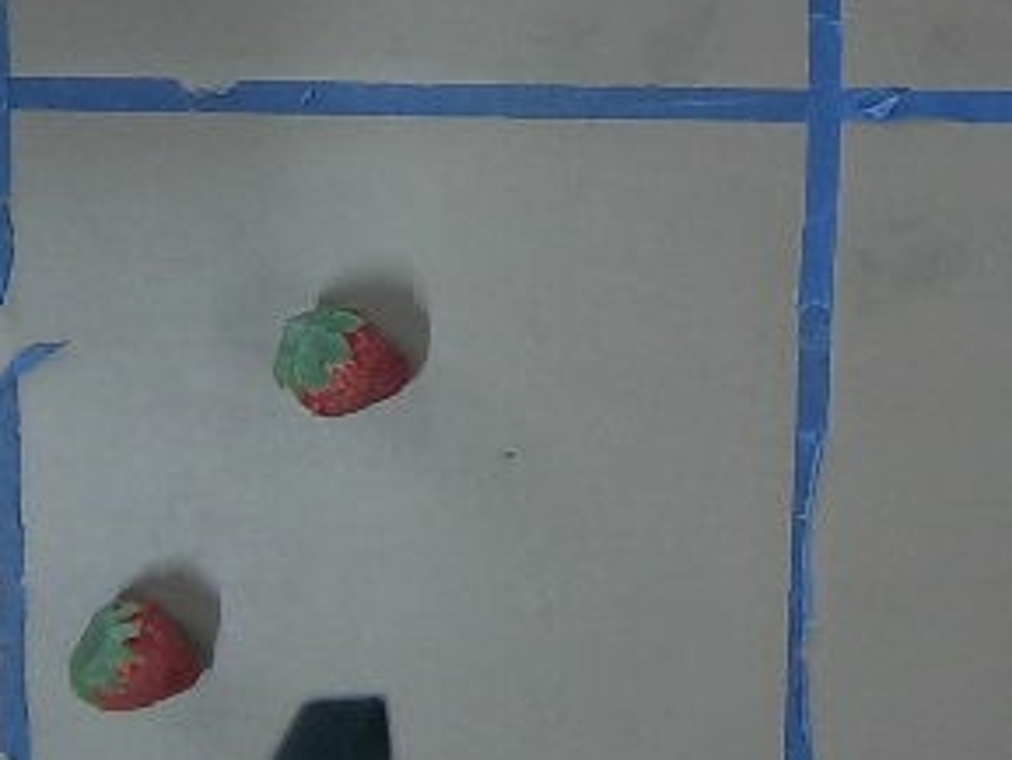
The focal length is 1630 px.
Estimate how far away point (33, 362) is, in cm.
48.6
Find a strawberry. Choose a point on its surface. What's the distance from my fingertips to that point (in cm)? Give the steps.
Where the fingertips would meet: at (878, 728), depth ~ 16.0 cm
Strawberry: at (341, 365), depth ~ 46.1 cm
Forward = object depth - fingertip depth = 46.1 - 16.0 = 30.1 cm
Right of the fingertips ~ -12.9 cm
Down from the fingertips ~ 0.6 cm
Distance = sqrt(forward**2 + right**2 + down**2) = sqrt(30.1**2 + (-12.9)**2 + 0.6**2) = 32.8 cm
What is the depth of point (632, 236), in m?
0.491
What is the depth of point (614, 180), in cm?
48.9
